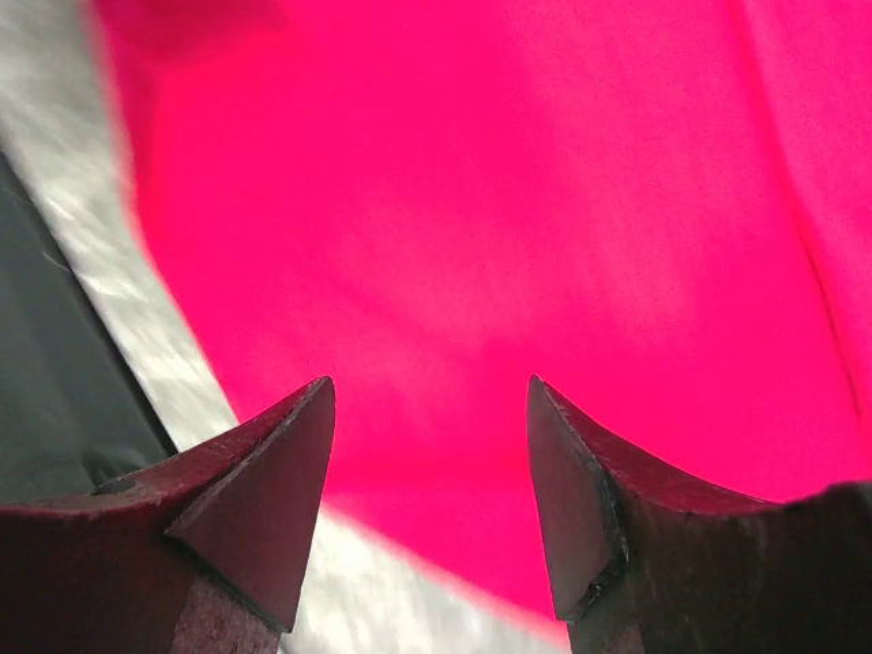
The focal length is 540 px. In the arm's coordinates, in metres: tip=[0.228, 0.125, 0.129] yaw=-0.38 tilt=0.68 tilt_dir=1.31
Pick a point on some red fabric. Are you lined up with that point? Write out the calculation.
Red fabric: at (428, 203)
Spot straight below the gripper: (460, 315)
Gap right in the picture ≈ -0.016 m
Gap up in the picture ≈ 0.053 m
Picture right, in the arm's axes = (cos(yaw), sin(yaw)) = (cos(-0.38), sin(-0.38)) = (0.929, -0.371)
Picture up, in the arm's axes = (-sin(yaw), cos(yaw)) = (0.371, 0.929)
Move = gap right × picture right + gap up × picture up = -0.016 × (0.929, -0.371) + 0.053 × (0.371, 0.929) = (0.005, 0.055) m
New position = tip + move = (0.228, 0.125) + (0.005, 0.055) = (0.233, 0.180) m
Distance to move = √(0.005² + 0.055²) = 0.055 m
Lined up (within 0.02 m)? 0.055 ≥ 0.02, so no
